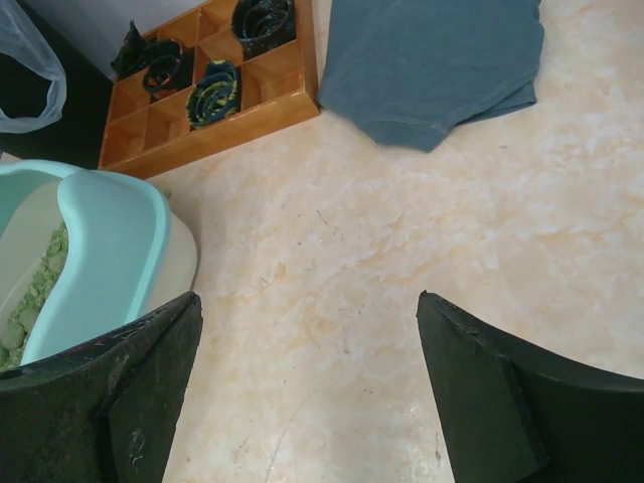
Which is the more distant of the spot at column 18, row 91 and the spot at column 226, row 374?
The spot at column 18, row 91.

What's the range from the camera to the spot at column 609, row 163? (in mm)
344 mm.

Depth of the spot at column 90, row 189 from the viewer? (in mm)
384 mm.

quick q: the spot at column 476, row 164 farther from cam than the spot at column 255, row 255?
No.

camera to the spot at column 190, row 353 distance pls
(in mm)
137 mm.

